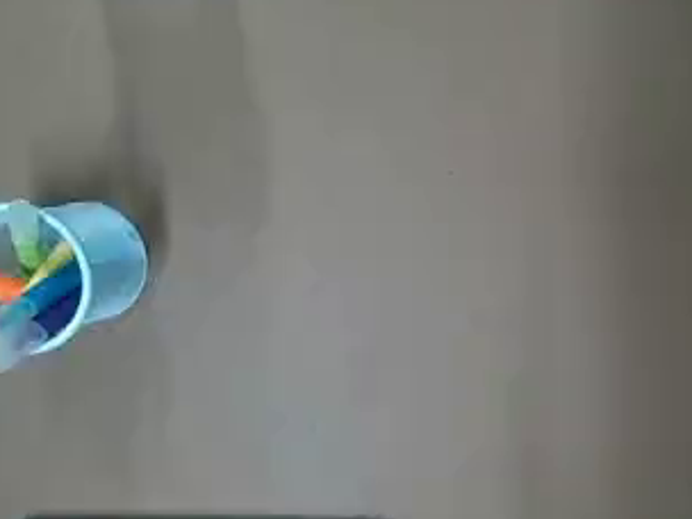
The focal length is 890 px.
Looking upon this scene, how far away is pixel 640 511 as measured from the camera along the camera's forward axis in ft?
1.98

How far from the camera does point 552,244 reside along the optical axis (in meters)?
0.60

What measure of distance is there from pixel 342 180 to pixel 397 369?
0.14 metres

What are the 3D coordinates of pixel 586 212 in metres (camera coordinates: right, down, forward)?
(0.164, -0.032, 0.590)

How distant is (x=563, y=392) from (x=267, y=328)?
8.36 inches

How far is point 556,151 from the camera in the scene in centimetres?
58.9

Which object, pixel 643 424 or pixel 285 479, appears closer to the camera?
pixel 643 424

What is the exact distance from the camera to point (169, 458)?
65.5 centimetres

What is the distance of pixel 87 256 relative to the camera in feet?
1.84

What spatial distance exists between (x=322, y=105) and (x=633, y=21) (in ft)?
0.71

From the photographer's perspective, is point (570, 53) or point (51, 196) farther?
point (51, 196)

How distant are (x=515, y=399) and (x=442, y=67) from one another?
0.23m

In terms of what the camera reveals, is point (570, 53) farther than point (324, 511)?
No

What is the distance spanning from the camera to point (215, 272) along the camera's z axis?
63.6cm

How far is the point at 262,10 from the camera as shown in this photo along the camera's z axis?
613mm

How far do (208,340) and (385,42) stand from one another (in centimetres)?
24.0

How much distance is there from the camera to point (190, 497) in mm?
655

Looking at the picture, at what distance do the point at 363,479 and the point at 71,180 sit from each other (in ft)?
0.95

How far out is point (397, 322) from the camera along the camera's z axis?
618 mm

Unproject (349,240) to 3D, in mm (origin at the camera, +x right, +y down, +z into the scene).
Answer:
(4, -13, 618)

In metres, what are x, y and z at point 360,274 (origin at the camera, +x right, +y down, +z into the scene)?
(0.012, 0.011, 0.619)
